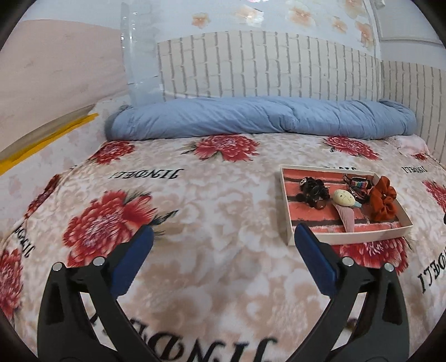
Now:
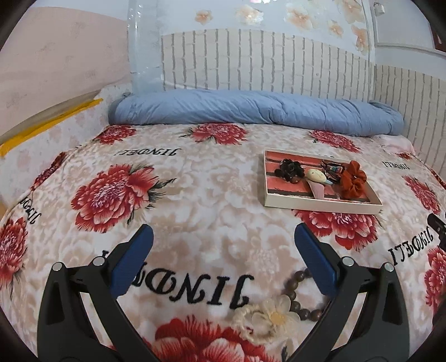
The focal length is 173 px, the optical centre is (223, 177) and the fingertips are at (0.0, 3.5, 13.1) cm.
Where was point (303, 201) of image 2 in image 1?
[334, 237]
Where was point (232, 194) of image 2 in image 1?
[248, 232]
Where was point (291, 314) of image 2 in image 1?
out of view
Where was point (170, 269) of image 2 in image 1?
[176, 333]
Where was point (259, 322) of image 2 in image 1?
out of view
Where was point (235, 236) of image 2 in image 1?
[254, 291]
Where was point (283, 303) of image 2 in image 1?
out of view
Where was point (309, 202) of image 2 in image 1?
[341, 236]
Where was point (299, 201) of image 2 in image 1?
[332, 237]
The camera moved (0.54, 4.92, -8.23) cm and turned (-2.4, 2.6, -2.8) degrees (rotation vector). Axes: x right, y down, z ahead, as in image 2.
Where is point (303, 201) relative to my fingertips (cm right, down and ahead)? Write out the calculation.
Same point in image 1: (334, 237)
Lens distortion: too large to triangulate
Depth by eye ≈ 32.8 cm
Right of the camera ≈ 16.6 cm
Down from the camera ≈ 5.0 cm
Offset = (right, down, depth) − fingertips = (16.6, 5.0, 32.8) − (0.0, 3.5, 13.1) = (16.6, 1.5, 19.7) cm
Is that point where the fingertips would close? no
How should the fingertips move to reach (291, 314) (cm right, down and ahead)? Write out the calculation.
Same point in image 1: out of view, so can't triangulate
Depth by eye ≈ 16.0 cm
Right of the camera ≈ 9.0 cm
Down from the camera ≈ 18.0 cm
Offset = (right, down, depth) − fingertips = (9.0, 18.0, 16.0) − (0.0, 3.5, 13.1) = (9.0, 14.5, 2.9) cm
Is that point where the fingertips would close? no
